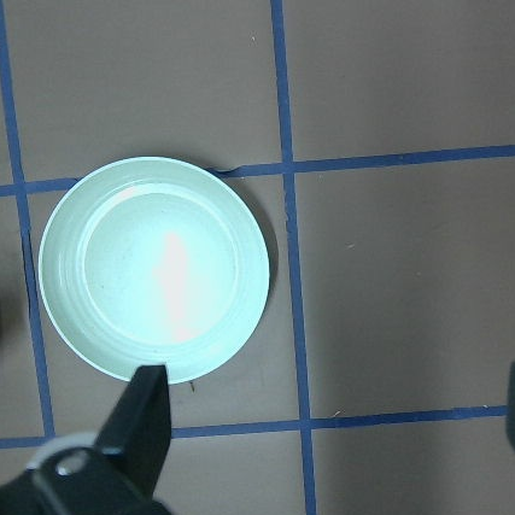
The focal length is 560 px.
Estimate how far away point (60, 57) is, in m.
0.49
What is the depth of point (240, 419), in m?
0.52
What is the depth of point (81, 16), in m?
0.48
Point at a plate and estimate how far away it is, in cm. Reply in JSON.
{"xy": [154, 259], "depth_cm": 49.9}
